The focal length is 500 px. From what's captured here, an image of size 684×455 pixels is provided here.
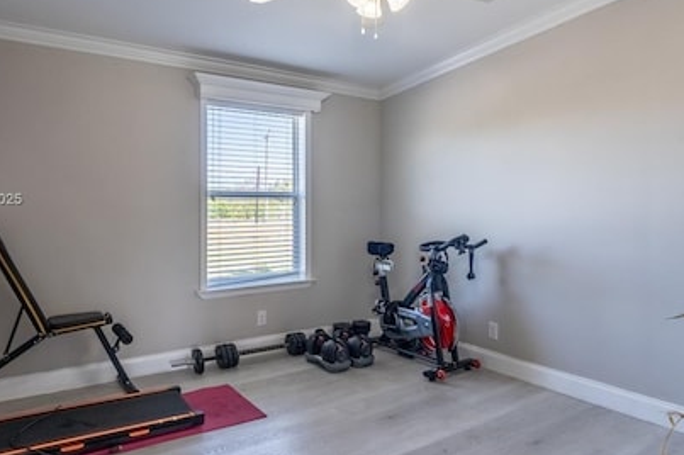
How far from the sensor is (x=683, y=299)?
2.84 m

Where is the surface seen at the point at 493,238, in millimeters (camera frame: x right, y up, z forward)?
(1196, -81, 3963)

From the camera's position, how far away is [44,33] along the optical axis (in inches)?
138

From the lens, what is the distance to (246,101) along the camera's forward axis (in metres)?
4.33

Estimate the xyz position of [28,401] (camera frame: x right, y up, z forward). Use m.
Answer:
(-2.13, -1.17, 3.49)

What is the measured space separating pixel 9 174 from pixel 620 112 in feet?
13.4

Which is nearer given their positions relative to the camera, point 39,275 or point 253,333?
point 39,275

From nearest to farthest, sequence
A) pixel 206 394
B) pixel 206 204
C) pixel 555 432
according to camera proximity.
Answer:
pixel 555 432
pixel 206 394
pixel 206 204

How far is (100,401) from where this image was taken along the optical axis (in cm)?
330

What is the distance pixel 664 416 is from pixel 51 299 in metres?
4.05

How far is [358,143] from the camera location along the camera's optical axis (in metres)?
5.07

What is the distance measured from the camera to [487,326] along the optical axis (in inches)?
159

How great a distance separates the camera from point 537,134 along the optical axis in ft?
11.8

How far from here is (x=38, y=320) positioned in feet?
10.3

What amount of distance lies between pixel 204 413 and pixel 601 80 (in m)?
3.30

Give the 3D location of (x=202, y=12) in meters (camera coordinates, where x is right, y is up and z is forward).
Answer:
(-0.92, 1.42, 3.24)

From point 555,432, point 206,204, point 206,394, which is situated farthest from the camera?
point 206,204

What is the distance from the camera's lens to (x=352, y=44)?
3.88 metres

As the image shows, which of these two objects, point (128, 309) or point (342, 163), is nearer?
point (128, 309)

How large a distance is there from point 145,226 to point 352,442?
230 cm

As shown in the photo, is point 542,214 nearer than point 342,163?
Yes

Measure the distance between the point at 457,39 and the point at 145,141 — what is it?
258 cm

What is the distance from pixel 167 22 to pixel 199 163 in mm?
1168
